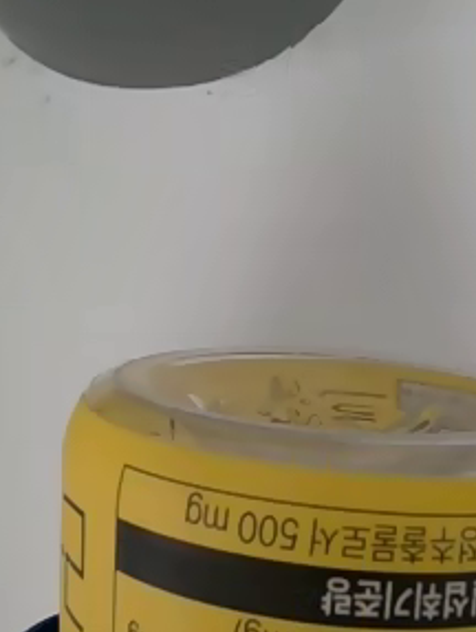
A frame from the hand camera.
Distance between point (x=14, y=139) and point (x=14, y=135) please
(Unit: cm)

0.2

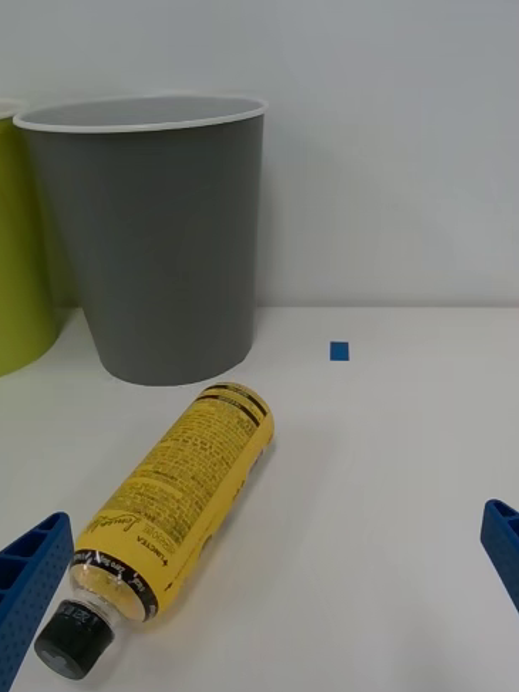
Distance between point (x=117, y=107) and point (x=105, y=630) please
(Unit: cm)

47.3

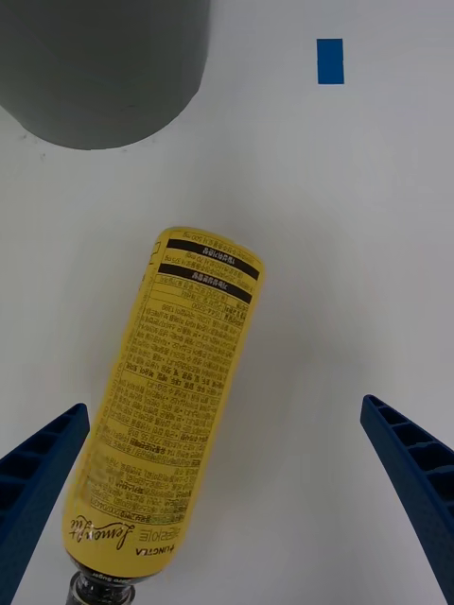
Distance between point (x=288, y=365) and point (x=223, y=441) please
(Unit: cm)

6.1

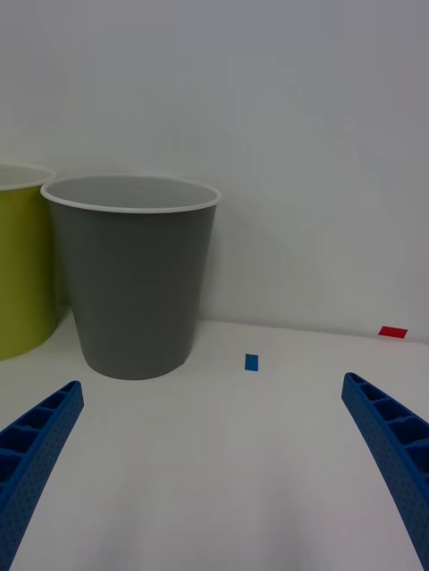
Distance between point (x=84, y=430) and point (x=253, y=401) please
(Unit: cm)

19.9

